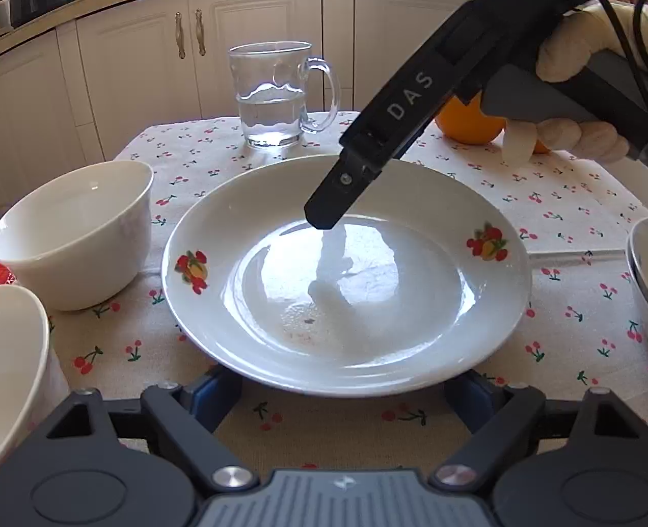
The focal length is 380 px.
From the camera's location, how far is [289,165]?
0.219m

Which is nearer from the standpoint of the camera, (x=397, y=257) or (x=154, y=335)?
(x=154, y=335)

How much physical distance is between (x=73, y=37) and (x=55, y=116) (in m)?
0.278

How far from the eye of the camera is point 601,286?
0.194 m

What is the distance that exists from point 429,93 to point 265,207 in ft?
0.393

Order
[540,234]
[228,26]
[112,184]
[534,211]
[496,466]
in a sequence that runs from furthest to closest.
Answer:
1. [228,26]
2. [534,211]
3. [540,234]
4. [112,184]
5. [496,466]

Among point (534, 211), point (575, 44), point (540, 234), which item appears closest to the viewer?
point (575, 44)

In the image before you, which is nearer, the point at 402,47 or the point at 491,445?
the point at 491,445

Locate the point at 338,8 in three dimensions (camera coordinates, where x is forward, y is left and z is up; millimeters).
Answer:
(857, -30, 688)

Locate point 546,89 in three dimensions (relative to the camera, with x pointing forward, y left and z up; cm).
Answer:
(13.7, -9.9, 8.0)

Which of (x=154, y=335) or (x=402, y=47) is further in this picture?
(x=402, y=47)

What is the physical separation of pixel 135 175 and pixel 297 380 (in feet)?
0.543

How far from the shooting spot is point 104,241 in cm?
15.9

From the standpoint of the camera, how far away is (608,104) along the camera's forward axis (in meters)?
0.129

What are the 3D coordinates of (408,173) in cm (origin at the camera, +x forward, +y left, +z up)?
(21.6, -4.9, 5.3)

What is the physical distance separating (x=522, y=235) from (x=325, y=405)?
0.181m

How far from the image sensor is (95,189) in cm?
21.6

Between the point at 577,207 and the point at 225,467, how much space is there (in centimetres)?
32.6

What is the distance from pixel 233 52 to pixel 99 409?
12.97 inches

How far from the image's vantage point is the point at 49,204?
0.661ft

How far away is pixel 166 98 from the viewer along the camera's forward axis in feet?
3.227

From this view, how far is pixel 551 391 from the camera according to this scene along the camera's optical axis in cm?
14.2

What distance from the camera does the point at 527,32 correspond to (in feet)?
0.389
